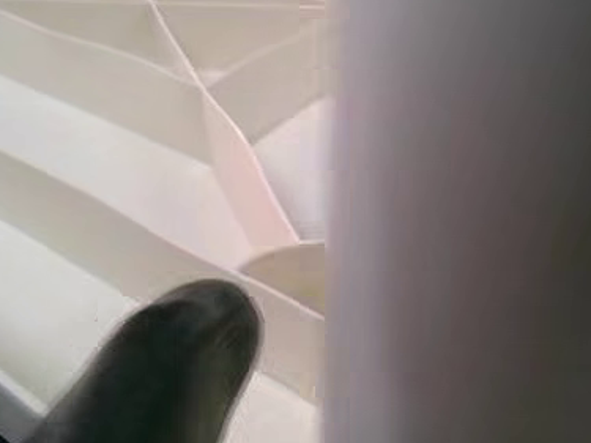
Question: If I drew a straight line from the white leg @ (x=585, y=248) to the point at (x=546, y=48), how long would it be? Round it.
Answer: 2 centimetres

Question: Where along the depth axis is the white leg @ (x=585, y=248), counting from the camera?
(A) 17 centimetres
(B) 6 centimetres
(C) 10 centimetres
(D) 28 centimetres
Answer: B

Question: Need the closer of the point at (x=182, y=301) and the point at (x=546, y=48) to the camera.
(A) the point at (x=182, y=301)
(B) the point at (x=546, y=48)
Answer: B

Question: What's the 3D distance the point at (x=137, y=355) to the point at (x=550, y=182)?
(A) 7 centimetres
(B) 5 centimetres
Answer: B

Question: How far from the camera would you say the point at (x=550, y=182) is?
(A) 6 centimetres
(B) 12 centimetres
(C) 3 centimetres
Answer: A

